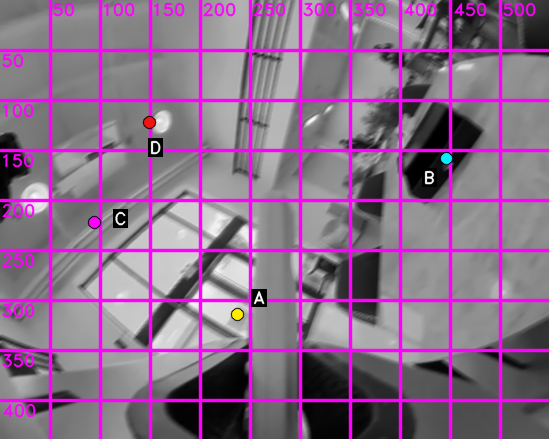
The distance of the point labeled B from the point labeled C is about 504cm.
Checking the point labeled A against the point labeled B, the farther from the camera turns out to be the point labeled A.
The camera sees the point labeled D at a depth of 412cm.
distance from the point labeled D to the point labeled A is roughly 475cm
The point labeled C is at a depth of 331cm.
